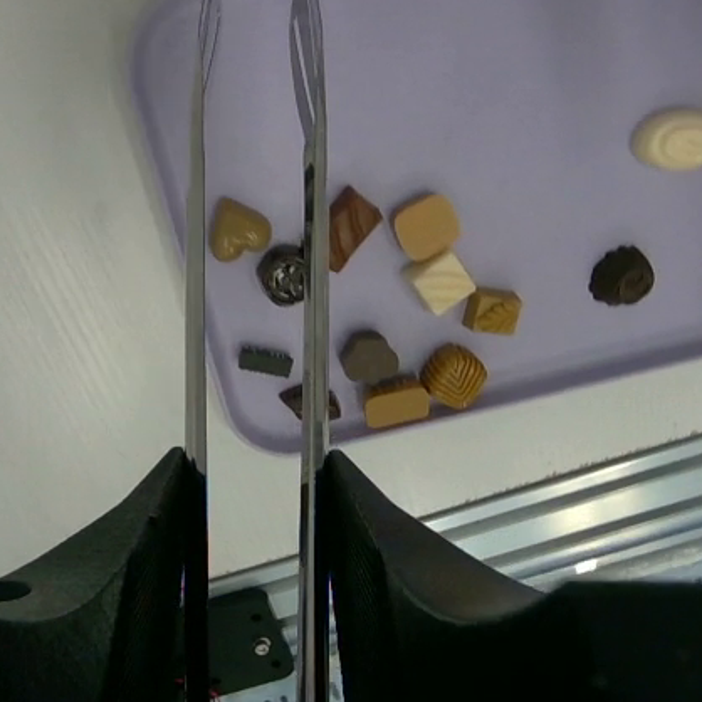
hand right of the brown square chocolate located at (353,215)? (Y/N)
N
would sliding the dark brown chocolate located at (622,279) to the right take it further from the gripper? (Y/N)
Y
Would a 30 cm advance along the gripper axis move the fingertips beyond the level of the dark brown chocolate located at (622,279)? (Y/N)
Y
